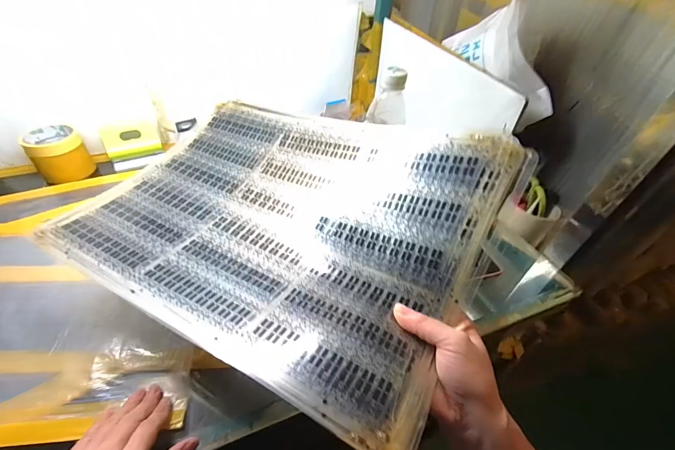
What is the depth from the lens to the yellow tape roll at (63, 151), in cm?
59.8
